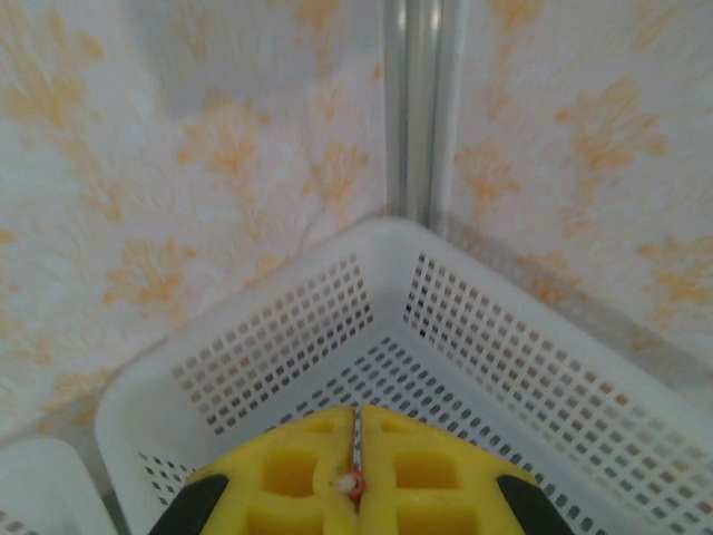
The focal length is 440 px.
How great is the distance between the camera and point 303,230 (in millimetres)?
332

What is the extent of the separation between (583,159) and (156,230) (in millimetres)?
253

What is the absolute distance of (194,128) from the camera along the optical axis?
233 millimetres

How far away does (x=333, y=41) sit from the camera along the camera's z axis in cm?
25.9

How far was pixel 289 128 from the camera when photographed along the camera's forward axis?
0.272 m

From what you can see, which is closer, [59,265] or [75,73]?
[75,73]

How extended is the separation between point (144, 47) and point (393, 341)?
0.295m

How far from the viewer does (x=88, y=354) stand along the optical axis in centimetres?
26.3

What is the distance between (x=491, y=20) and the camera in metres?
0.251

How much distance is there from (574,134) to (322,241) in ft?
0.637

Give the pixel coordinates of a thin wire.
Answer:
(354,484)

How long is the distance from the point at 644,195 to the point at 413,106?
0.152 m

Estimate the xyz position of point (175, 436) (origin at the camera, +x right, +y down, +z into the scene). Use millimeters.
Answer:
(-128, 119, 298)

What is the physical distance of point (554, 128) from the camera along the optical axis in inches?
10.20

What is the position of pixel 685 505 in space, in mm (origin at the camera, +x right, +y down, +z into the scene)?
(189, 141, 252)

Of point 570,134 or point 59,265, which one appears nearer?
point 59,265

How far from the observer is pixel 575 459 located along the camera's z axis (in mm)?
303

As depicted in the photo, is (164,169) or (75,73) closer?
(75,73)
